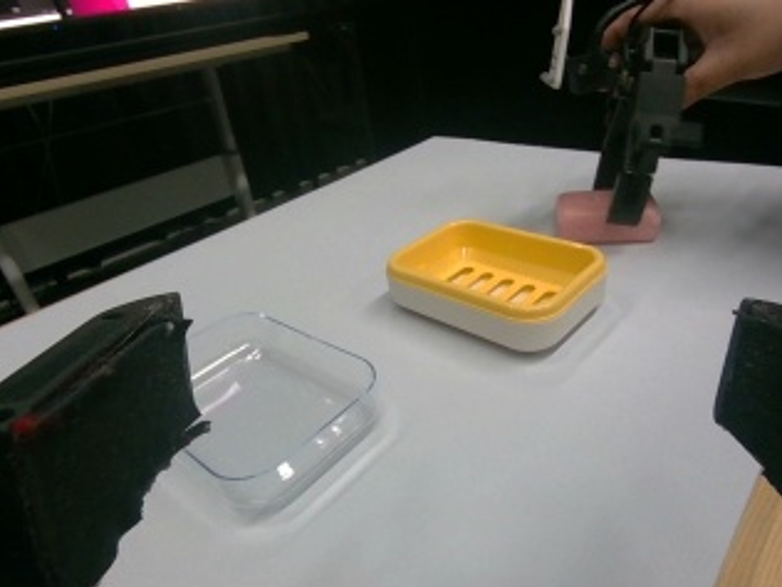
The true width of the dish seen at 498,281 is 140mm.
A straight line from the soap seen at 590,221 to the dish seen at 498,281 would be 101mm long.
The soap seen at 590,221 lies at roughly 422mm from the camera.
